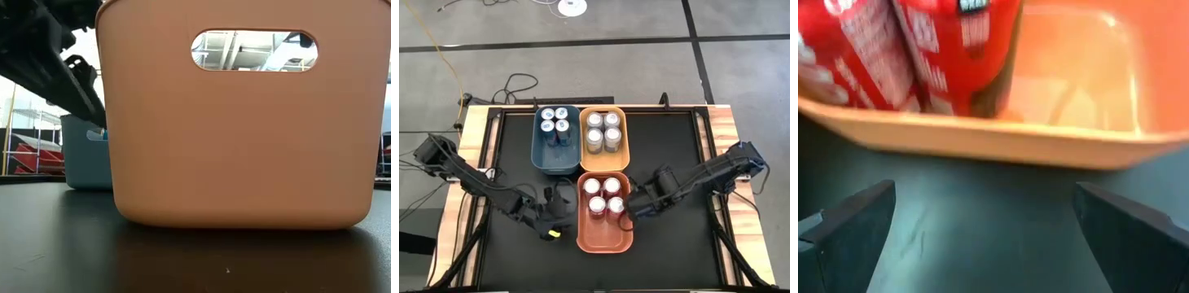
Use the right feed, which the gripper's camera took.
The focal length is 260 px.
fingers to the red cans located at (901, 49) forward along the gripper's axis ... 60 mm
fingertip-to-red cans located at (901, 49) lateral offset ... 43 mm left
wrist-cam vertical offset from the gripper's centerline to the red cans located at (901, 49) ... 58 mm up
